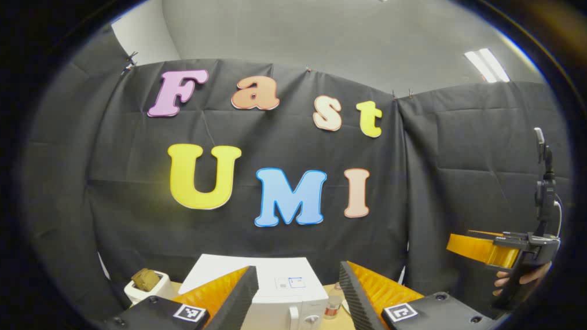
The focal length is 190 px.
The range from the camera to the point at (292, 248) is 871 millimeters.
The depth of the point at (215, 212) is 783 millimeters.
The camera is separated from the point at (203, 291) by 87 millimeters.
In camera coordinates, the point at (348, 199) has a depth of 1003 millimeters.
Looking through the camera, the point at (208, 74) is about 889 millimeters away.
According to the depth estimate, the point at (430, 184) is 899 millimeters from the camera.
